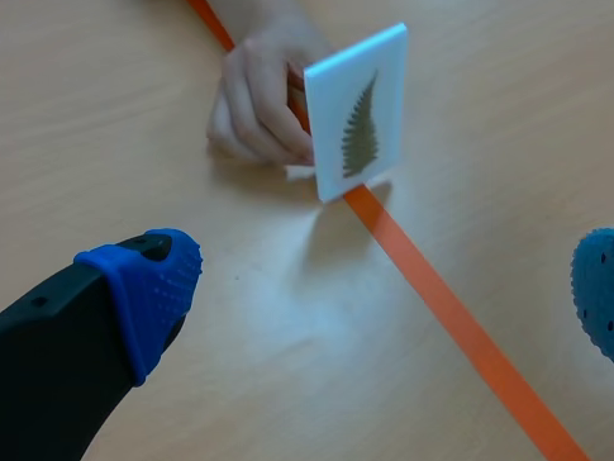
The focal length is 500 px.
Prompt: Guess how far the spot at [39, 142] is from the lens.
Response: Approximately 35.8 cm.

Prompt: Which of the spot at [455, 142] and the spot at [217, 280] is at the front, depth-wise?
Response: The spot at [217, 280].

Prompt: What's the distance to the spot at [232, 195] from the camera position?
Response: Approximately 33.8 cm.

